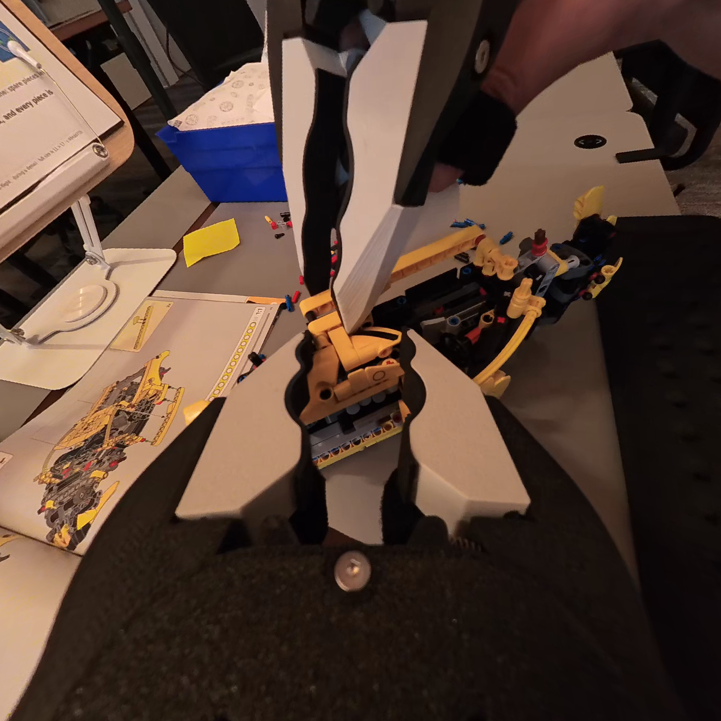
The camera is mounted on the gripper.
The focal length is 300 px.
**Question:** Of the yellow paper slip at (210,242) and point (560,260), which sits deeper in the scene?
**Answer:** the yellow paper slip at (210,242)

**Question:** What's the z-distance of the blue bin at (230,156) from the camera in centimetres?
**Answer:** approx. 40.4 cm

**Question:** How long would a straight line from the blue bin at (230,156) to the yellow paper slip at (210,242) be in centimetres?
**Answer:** approx. 11.4 cm

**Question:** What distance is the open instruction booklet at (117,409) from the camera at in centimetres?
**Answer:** approx. 28.3 cm

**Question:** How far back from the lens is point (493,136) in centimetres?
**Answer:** approx. 10.5 cm

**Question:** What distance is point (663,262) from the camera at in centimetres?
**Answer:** approx. 24.7 cm

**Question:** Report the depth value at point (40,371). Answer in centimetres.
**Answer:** approx. 34.2 cm

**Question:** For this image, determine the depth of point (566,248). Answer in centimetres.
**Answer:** approx. 16.6 cm

